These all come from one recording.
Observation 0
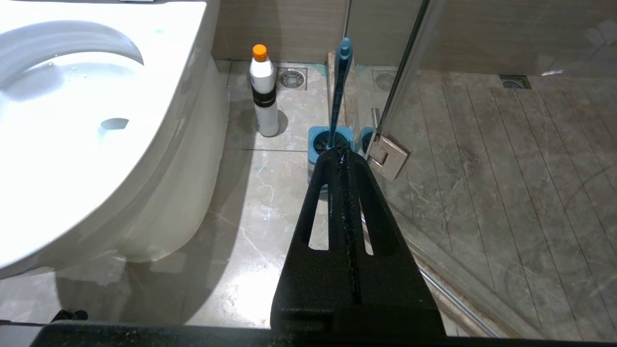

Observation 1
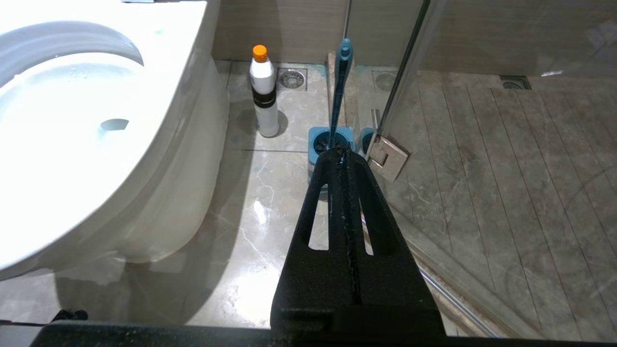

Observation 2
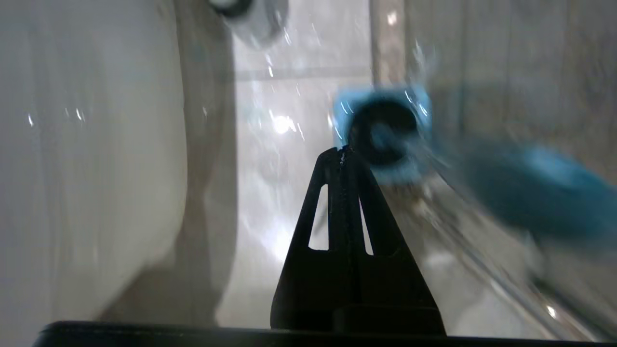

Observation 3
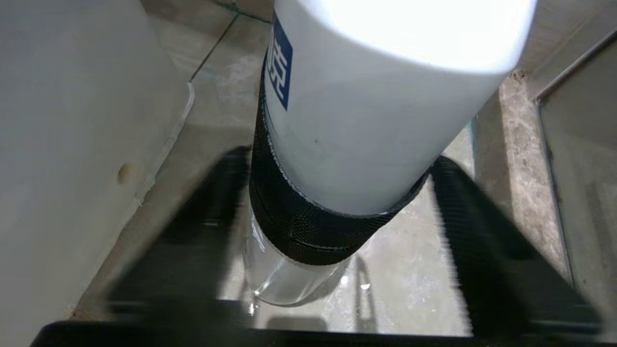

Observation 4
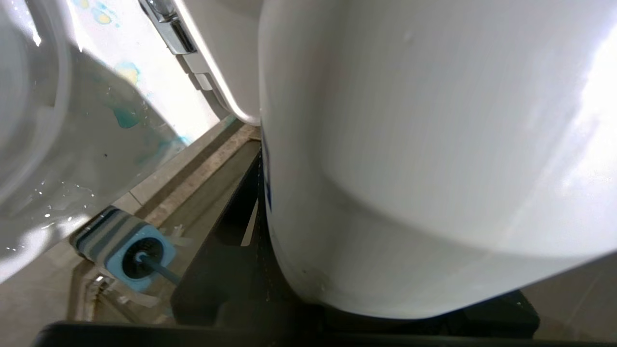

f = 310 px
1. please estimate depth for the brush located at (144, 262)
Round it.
0.56 m
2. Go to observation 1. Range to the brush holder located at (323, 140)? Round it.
0.69 m
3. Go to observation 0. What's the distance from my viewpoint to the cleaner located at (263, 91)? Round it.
0.73 m
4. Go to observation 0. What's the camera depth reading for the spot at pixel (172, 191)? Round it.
0.65 m
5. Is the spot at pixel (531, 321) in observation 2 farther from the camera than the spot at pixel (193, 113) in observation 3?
yes
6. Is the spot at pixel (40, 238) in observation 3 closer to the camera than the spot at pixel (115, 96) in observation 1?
yes
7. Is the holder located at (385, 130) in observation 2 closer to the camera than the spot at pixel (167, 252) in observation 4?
yes
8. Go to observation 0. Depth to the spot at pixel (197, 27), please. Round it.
0.50 m
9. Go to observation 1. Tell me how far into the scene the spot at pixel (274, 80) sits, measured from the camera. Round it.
0.74 m
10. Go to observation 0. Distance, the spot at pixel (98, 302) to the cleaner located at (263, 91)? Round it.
0.60 m
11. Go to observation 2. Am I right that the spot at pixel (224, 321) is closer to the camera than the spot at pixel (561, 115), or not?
no
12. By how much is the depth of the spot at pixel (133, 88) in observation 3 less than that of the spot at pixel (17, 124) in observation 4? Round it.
0.06 m
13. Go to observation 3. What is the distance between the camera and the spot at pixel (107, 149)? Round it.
0.20 m
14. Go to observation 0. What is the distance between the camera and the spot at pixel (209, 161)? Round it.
0.83 m
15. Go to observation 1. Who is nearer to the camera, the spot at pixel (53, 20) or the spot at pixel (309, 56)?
the spot at pixel (53, 20)
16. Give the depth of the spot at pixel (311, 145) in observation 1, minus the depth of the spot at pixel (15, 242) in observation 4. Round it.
0.45 m
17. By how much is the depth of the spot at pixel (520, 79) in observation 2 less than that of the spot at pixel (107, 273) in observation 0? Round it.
0.26 m
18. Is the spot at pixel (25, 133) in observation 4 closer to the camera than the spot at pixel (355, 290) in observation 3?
no
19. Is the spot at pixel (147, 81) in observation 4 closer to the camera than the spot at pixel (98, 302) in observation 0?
yes
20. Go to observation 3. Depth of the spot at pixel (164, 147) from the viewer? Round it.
0.26 m
